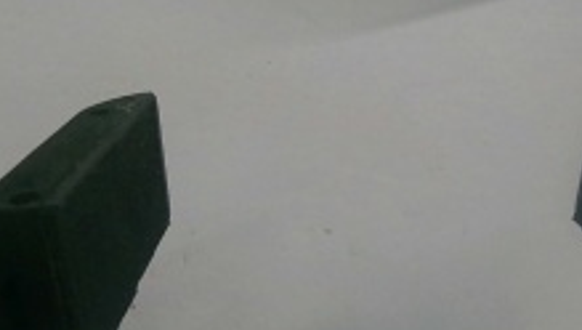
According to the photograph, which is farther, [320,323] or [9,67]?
[9,67]

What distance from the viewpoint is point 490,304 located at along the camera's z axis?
0.519 ft

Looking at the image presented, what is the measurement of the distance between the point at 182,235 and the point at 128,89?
0.244ft

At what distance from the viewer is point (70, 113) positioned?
0.688ft

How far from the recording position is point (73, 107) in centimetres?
21.2

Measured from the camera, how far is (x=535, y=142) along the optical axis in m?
0.208

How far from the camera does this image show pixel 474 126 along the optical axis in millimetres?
213

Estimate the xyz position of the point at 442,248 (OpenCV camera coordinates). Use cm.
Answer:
(4.6, 2.5, 17.2)

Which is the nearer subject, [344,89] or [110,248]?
[110,248]

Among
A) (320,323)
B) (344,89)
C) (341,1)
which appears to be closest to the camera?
(320,323)

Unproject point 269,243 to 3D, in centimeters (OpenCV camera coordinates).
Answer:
(-0.6, 2.3, 17.1)

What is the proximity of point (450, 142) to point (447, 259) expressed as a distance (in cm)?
5.3

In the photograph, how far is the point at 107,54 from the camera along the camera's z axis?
0.235 m

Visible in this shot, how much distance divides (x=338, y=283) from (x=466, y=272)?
3.8cm

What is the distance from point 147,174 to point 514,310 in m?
0.111

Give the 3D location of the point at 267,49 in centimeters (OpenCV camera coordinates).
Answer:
(-0.9, -4.8, 24.3)

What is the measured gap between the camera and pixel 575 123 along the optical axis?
0.218 m

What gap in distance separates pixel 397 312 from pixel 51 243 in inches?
4.14

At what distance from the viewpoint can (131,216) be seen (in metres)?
0.094

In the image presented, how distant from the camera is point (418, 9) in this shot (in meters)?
0.273

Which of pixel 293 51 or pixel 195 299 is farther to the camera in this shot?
pixel 293 51

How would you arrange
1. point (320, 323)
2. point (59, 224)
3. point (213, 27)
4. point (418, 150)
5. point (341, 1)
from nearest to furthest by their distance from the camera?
point (59, 224) → point (320, 323) → point (418, 150) → point (213, 27) → point (341, 1)

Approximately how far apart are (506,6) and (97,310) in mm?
260
